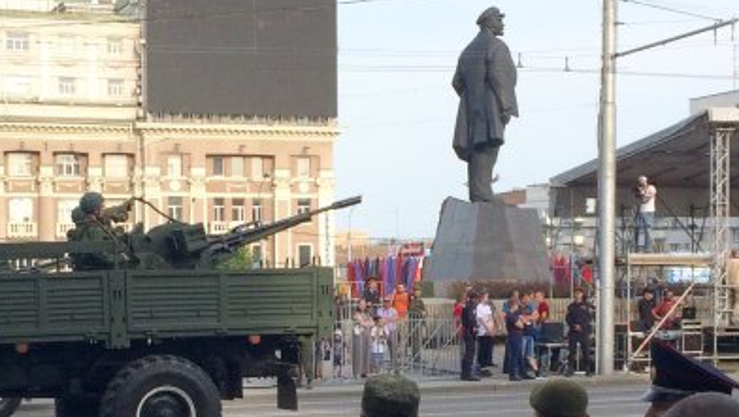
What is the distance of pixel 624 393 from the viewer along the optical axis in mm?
24865

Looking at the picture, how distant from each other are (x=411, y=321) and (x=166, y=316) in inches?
648

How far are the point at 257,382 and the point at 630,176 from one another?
1166 cm

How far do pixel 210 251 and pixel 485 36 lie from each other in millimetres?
15532

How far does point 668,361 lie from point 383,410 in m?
0.96

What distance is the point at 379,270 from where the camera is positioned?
154 ft

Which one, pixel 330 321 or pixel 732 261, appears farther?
pixel 732 261

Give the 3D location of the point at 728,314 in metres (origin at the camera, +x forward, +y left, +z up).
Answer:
(29.79, -7.05, -2.08)

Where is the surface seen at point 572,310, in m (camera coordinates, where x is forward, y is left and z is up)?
(29.02, -3.89, -1.96)

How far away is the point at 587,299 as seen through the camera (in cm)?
2991

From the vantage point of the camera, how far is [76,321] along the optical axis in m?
14.5

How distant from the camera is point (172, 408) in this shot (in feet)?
47.2

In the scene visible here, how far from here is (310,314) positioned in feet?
50.4

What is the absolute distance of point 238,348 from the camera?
15.3 meters

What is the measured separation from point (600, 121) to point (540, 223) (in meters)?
4.29

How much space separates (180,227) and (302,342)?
175 centimetres

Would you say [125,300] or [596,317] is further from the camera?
[596,317]

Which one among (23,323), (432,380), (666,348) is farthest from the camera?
(432,380)

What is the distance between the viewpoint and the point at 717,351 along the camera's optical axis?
97.0 ft

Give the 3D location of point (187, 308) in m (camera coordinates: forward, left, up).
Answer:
(14.85, 1.80, -0.99)

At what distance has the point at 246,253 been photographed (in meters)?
57.3

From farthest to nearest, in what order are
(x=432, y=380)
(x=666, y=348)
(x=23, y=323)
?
(x=432, y=380)
(x=23, y=323)
(x=666, y=348)
